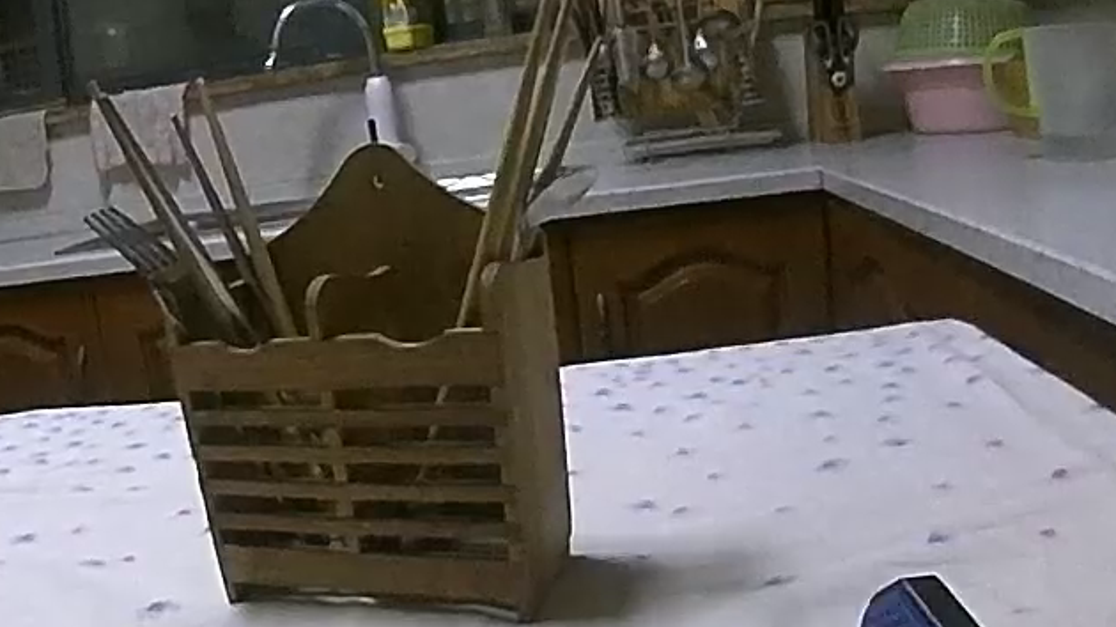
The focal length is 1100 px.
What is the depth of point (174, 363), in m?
0.442
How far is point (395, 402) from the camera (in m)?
0.405
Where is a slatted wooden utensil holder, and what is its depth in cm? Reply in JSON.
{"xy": [358, 466], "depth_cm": 41.8}
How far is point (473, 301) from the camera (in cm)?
40.1
